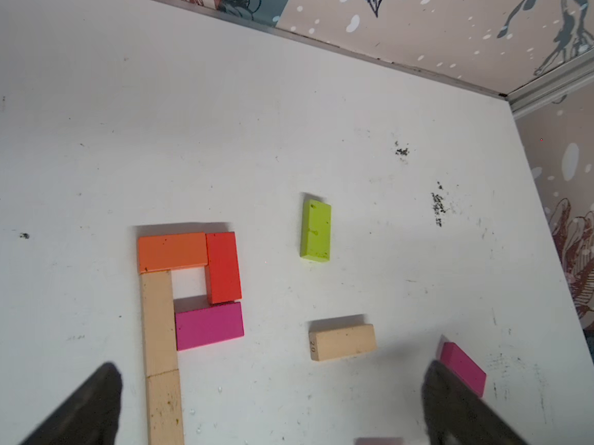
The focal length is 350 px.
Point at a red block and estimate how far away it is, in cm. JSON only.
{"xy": [222, 244], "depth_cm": 33.1}
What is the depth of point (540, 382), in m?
0.488
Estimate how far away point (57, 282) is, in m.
0.277
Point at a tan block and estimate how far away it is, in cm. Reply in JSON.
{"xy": [351, 340], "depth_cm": 36.0}
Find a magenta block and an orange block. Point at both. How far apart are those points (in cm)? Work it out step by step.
Magenta block: at (208, 325), depth: about 30.4 cm
Orange block: at (164, 250), depth: about 30.6 cm
Offset in the image plane: about 7.3 cm
Depth offset = 30.6 - 30.4 = 0.2 cm
Straight-line distance = sqrt(offset in the image plane^2 + depth offset^2) = sqrt(7.3^2 + 0.2^2) = 7.3 cm
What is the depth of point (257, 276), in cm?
35.3
